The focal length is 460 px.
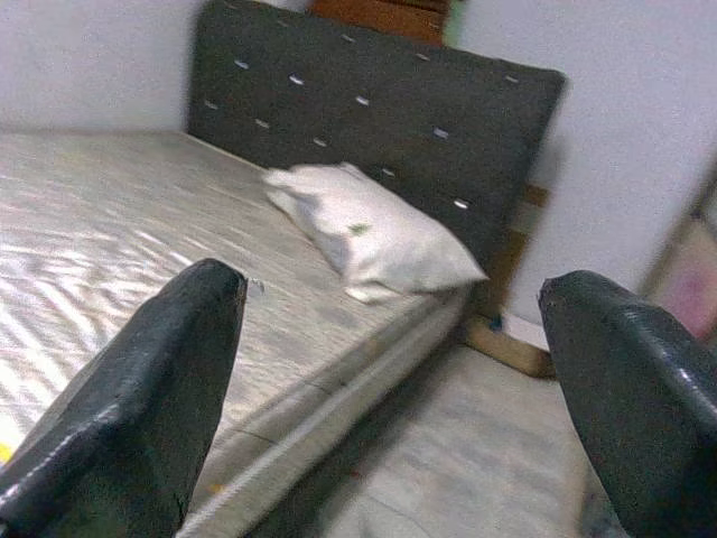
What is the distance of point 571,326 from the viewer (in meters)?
0.090

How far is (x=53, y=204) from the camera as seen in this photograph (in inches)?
35.98

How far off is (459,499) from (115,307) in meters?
0.767

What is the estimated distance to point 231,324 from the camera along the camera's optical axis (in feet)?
0.305

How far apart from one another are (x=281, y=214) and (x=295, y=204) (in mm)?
54

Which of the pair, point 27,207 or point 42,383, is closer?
point 42,383

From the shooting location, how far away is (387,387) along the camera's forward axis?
0.938m

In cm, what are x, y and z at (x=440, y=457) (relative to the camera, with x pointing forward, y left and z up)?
(102.9, -18.3, -44.5)

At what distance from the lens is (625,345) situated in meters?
0.072

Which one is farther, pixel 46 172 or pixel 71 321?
pixel 46 172

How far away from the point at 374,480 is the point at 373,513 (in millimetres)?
73

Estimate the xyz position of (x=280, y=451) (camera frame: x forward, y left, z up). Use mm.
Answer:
(629, 112, -263)

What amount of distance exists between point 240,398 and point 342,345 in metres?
0.230

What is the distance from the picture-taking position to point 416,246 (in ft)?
3.373

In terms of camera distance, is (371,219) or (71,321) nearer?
(71,321)

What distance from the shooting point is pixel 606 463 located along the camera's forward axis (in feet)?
0.263

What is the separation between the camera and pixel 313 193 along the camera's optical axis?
1.188 metres
